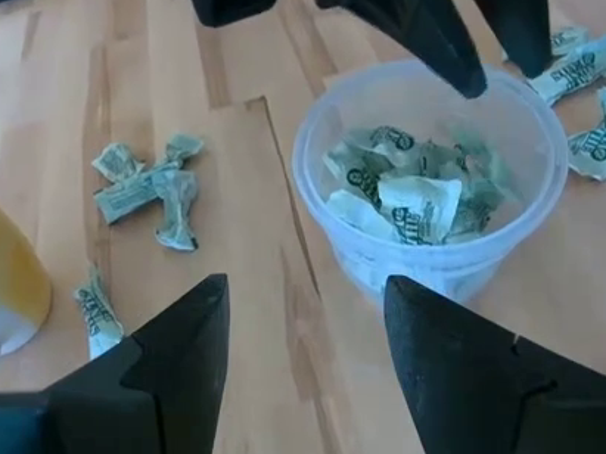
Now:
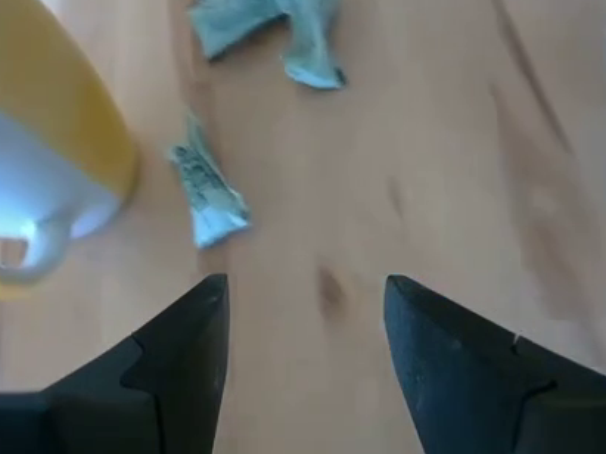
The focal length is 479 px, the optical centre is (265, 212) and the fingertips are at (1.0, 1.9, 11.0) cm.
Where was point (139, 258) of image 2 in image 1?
[48, 370]
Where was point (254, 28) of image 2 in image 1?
[140, 206]
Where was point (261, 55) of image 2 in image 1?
[145, 223]
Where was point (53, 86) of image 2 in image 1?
out of view
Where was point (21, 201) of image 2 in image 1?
out of view
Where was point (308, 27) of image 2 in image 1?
[175, 209]
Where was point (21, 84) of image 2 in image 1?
out of view
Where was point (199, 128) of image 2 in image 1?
[99, 277]
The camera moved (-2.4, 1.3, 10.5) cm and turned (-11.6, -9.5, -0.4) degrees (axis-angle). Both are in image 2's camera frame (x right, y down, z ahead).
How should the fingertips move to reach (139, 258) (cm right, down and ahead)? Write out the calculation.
Match in image 1: (48, 370)
Lens distortion: small
With the camera's turn undone = (48, 370) rotated by (11.6, 9.5, 0.4) degrees = (144, 261)
Parallax in x = 144 - 139 = 5 px, too small to triangulate
Depth ≈ 19.2 cm
Right of the camera = (x - centre x) · depth / focal length = (139 - 265) · 19.2 / 479 = -5.1 cm
Down from the camera = (y - centre y) · depth / focal length = (258 - 212) · 19.2 / 479 = 1.8 cm
From the fingertips = (right, down, depth) - fingertips = (-5.1, 1.8, 19.2) - (1.0, 1.9, 11.0) = (-6.1, -0.1, 8.2) cm
Would the fingertips close on that exact spot? no
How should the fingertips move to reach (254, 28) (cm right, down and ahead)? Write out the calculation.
Match in image 1: (140, 206)
Lens distortion: small
With the camera's turn undone = (140, 206) rotated by (11.6, 9.5, 0.4) degrees = (221, 108)
Parallax in y = 108 - 28 = 80 px
Pixels from centre = 108 - 212 = -104 px
Depth = (focal length · move down - pixels from centre · move ahead) / parallax = (479 · 1.3 - (-104) · 10.5) / 80 = (622.7 - (-1092)) / 80 = 1714.7 / 80 = 21.4 cm
Right of the camera = (x - centre x) · depth / focal length = (254 - 265) · 21.4 / 479 = -0.5 cm
Down from the camera = (y - centre y) · depth / focal length = (28 - 212) · 21.4 / 479 = -8.2 cm
From the fingertips = (right, down, depth) - fingertips = (-0.5, -8.2, 21.4) - (1.0, 1.9, 11.0) = (-1.5, -10.1, 10.4) cm
Would the fingertips close on that exact spot? no
